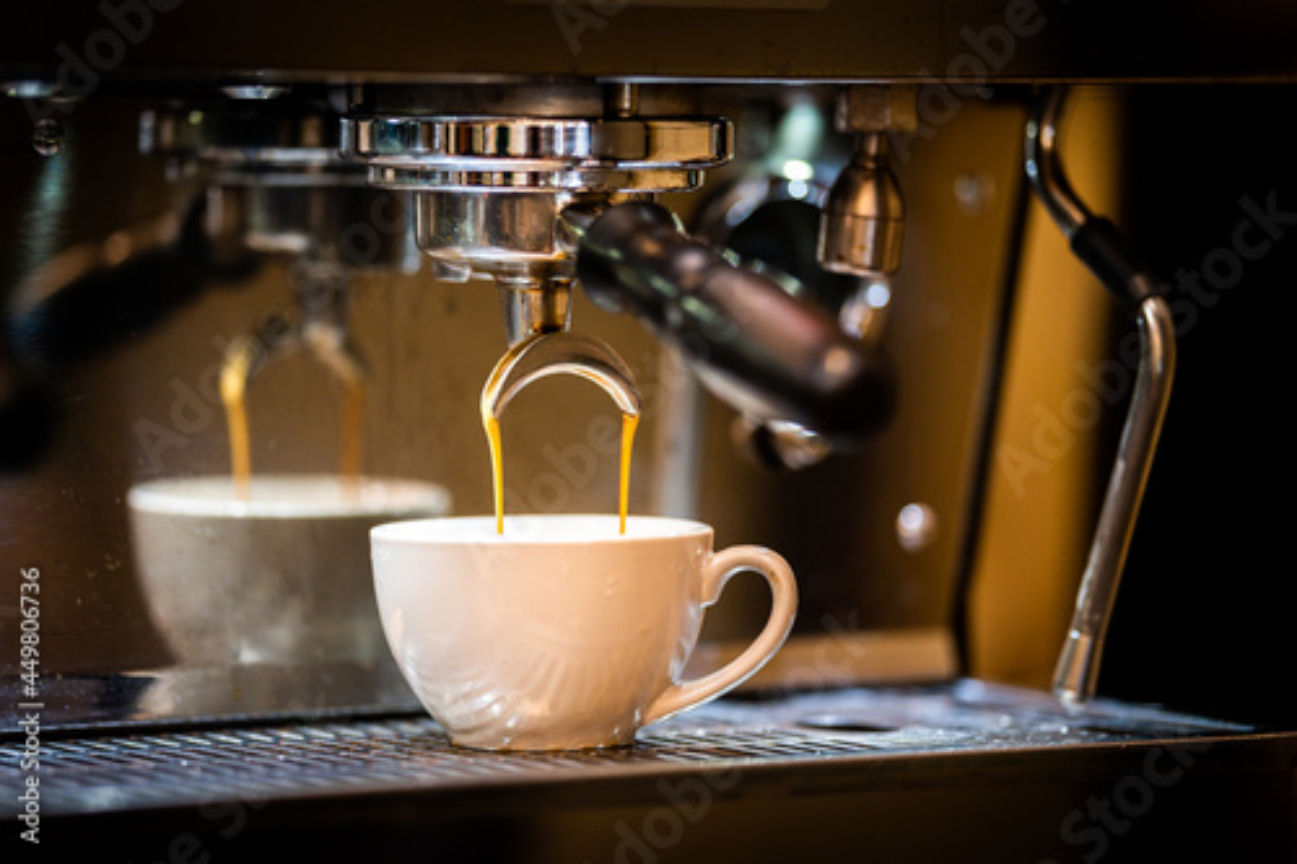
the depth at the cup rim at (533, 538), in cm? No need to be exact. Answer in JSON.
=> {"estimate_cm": 75}
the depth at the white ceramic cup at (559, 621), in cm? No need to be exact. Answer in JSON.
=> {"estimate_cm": 69}
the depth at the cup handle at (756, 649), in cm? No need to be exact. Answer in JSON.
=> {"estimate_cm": 72}
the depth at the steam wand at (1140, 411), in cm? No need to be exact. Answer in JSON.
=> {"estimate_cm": 74}
